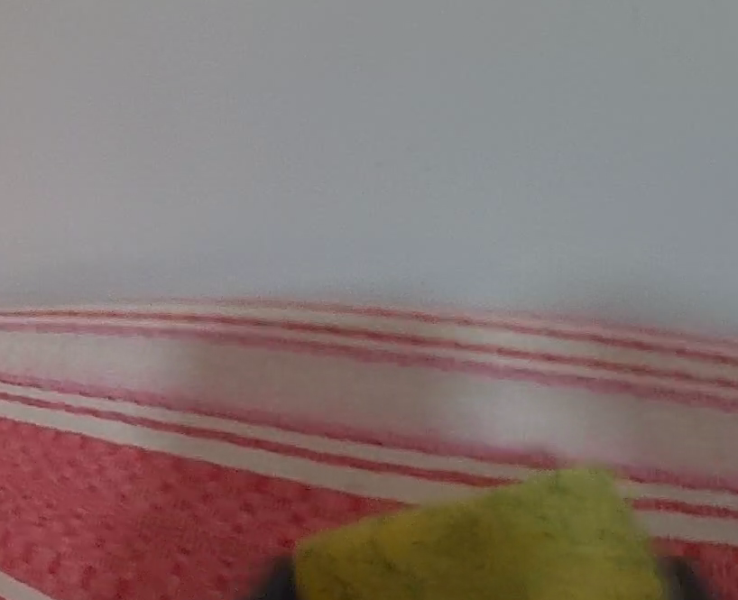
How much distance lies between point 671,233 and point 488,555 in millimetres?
105

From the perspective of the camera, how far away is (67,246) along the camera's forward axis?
0.673 ft

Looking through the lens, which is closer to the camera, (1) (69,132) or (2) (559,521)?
(2) (559,521)

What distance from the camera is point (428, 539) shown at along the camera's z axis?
96 mm

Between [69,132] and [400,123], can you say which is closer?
[400,123]

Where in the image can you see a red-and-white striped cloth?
(48, 474)

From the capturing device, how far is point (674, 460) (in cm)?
11.8

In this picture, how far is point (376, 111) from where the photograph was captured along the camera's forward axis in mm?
143

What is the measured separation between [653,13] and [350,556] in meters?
0.14

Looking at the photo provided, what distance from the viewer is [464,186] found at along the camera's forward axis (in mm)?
151

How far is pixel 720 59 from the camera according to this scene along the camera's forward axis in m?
0.11

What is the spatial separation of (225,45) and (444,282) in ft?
0.32

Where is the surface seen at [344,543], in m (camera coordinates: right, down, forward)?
(-0.006, 0.046, 0.099)

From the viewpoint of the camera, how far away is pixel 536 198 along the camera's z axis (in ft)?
0.48

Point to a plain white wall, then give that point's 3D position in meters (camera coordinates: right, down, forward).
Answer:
(499,76), at (0.029, -0.057, 0.128)

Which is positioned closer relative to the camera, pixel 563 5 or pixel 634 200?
pixel 563 5

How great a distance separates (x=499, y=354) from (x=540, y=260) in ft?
0.10

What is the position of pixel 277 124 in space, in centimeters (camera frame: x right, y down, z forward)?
(-2.7, -5.0, 15.3)

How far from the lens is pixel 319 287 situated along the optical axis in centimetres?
18.4
